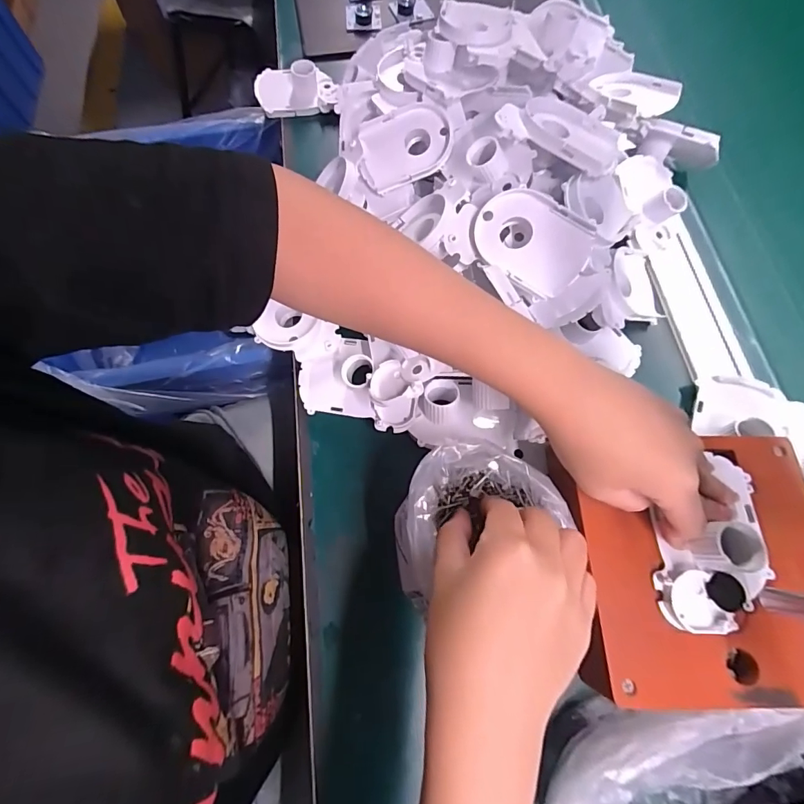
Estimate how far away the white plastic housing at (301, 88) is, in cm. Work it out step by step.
Edge pixels: (254, 89), (338, 89)
Actual size ≈ 9.7 cm
Size in the image = 338 - 254 = 84 px
Focal length ≈ 440 px
Depth = focal length · actual size / size in the image = 440 · 9.7 / 84 = 50.8 cm
